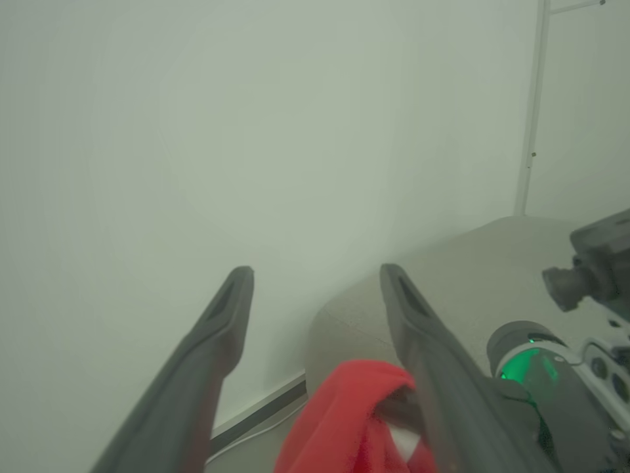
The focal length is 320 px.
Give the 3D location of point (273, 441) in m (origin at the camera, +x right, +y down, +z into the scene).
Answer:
(-0.099, 0.490, 0.735)

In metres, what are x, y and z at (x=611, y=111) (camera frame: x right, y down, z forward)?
(0.841, -0.357, 0.856)

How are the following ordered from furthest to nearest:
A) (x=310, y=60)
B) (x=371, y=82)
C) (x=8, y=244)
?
(x=371, y=82) → (x=310, y=60) → (x=8, y=244)

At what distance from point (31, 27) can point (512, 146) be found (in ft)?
4.216

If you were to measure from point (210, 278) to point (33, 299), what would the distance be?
273 mm

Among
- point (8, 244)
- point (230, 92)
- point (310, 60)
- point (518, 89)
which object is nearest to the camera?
point (8, 244)

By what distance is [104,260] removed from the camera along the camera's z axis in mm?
507

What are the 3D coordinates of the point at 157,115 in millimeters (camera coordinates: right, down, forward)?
(-251, -194, 521)

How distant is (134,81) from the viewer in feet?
1.609

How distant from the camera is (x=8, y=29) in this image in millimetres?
388

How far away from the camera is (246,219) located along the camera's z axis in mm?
661

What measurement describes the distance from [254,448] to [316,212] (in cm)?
58.2

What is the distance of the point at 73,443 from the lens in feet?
1.701

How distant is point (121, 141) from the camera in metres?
0.493

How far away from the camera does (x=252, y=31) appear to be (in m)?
0.591

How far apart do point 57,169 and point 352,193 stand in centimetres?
61.2

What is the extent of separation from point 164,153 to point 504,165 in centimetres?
114.0

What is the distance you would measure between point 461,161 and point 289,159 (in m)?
0.818

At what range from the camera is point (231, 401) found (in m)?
0.721

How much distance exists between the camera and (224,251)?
64.3 cm

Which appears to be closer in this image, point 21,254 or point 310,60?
point 21,254

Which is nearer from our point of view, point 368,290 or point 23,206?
point 23,206

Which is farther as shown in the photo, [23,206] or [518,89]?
[518,89]
